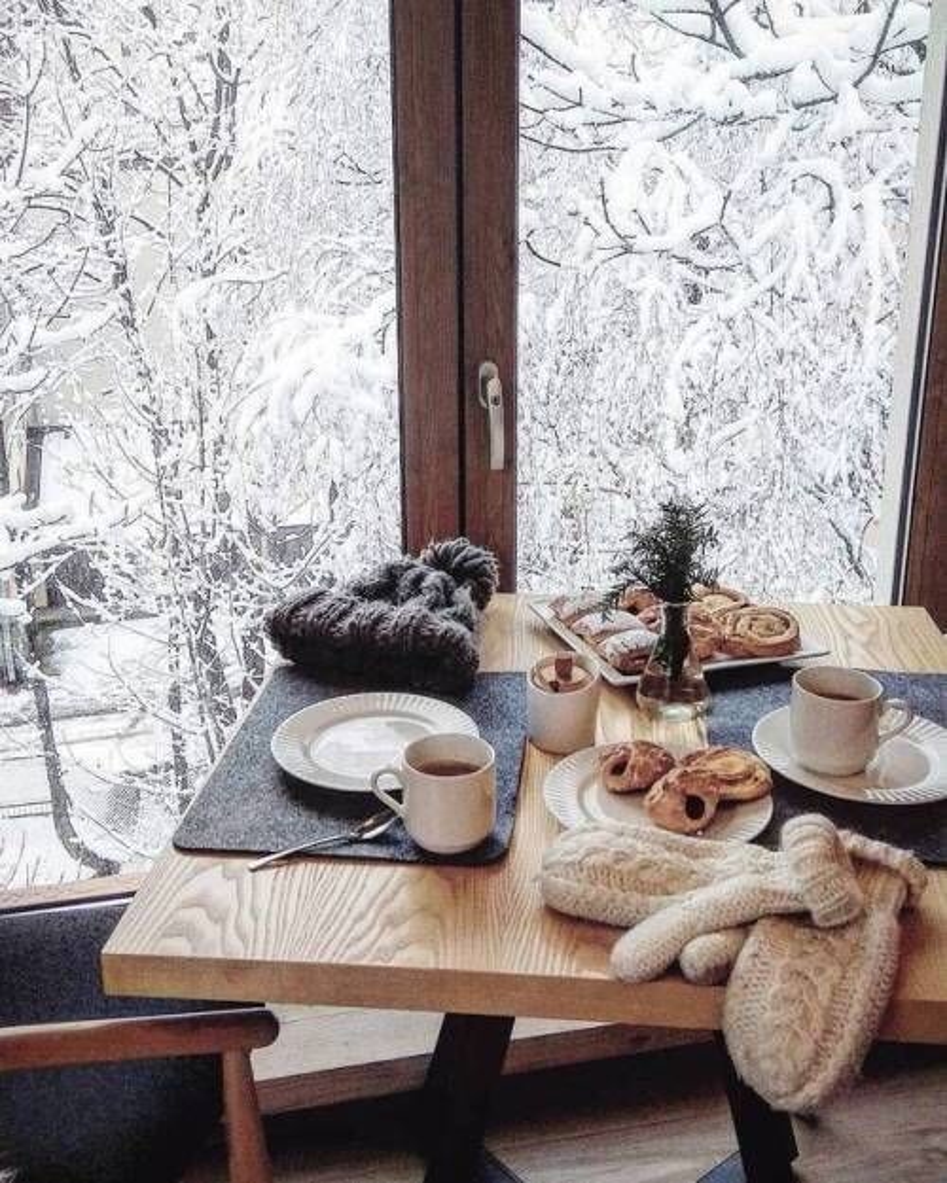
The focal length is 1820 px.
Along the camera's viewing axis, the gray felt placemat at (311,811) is 5.3 ft out.
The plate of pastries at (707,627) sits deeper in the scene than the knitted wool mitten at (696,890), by 1.6 ft.
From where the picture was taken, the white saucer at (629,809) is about 5.2 ft away.
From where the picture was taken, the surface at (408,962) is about 4.7 ft away.
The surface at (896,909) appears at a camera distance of 4.7 ft.
